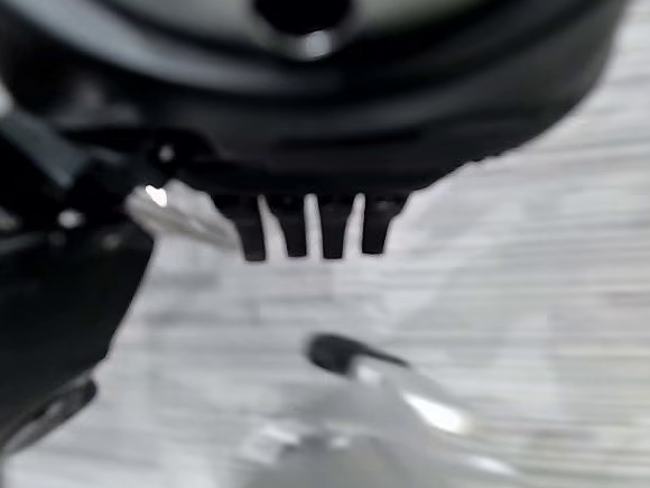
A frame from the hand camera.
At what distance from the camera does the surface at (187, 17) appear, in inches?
It's about 1.7 inches away.
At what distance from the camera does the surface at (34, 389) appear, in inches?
It's about 3.0 inches away.
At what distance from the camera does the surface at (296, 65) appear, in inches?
It's about 1.8 inches away.
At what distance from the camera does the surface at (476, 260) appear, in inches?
It's about 21.1 inches away.
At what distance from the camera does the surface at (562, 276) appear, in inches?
It's about 19.6 inches away.
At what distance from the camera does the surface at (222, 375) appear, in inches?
It's about 25.7 inches away.
